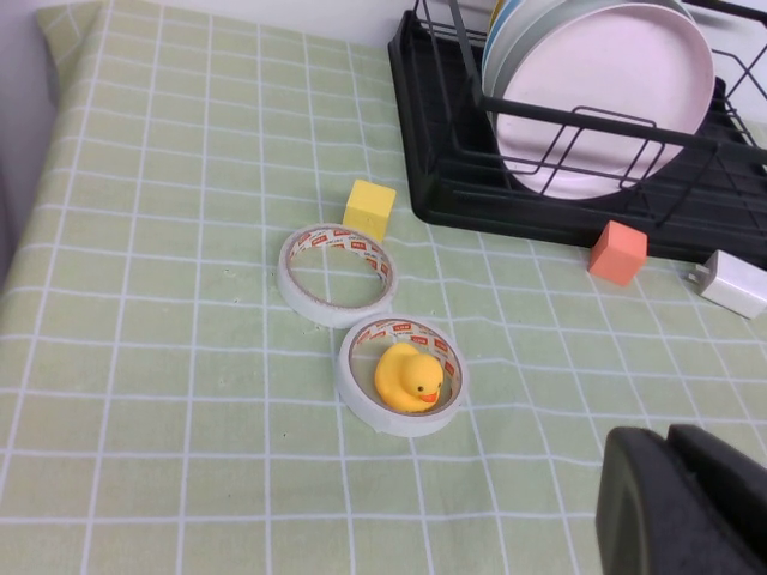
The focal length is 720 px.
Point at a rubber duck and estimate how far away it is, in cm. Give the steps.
Pixel: (404, 376)
Edge pixels: (377, 364), (439, 395)
Size in the image = √((439 - 377)² + (395 - 364)²) = 69 px
Physical size ≈ 4.9 cm
Depth = focal length × physical size / size in the image = 720 × 4.9 / 69 = 51.1 cm
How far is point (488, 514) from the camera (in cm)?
46.2
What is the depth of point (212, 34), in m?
0.745
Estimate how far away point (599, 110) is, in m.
0.648
